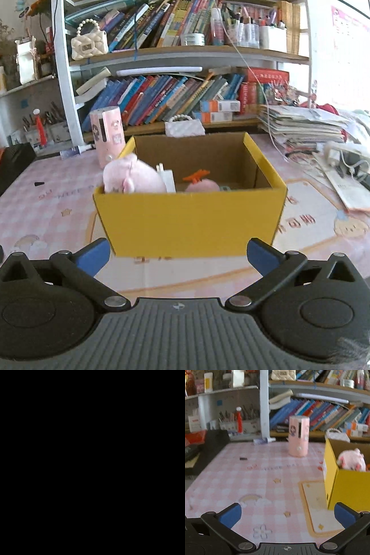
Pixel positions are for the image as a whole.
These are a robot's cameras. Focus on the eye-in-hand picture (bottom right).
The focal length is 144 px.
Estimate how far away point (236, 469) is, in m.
0.510
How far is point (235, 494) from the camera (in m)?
0.388
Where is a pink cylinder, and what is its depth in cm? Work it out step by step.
Pixel: (299, 436)
Edge pixels: (288, 435), (308, 436)
Span in pixels = sqrt((308 - 288)^2 + (436 - 435)^2) = 20 px
Actual span ≈ 8.4 cm
Depth = focal length * actual span / span in pixels = 144 * 8.4 / 20 = 60.5 cm
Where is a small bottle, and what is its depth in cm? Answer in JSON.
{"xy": [264, 440], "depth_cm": 72.5}
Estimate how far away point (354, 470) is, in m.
0.281
